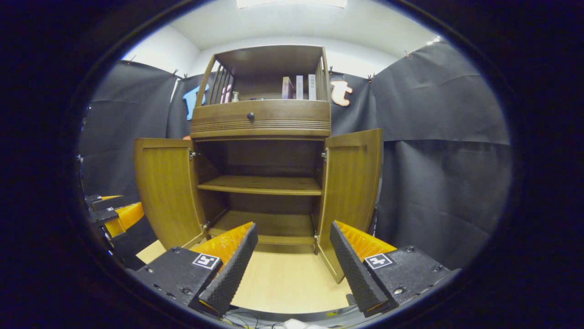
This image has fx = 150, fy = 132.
Say which is more distant from the camera: the surface at (374,194) or the surface at (284,239).
The surface at (284,239)
Estimate the distance that separates the surface at (284,239) and the surface at (415,144).
962 mm
Which object lies further away from the lens, the surface at (216,70) or the surface at (319,212)?
The surface at (216,70)
how far away is the surface at (216,70) from the surface at (393,163)
1680 mm
For this image, determine the depth of the surface at (415,144).
641 mm
What is the depth value of the surface at (393,163)?
887 mm
How far into the scene is the surface at (284,209), counting from the camera?
915 mm
What is the Euclidean distance between the surface at (374,194) and the surface at (319,212)?
356 mm
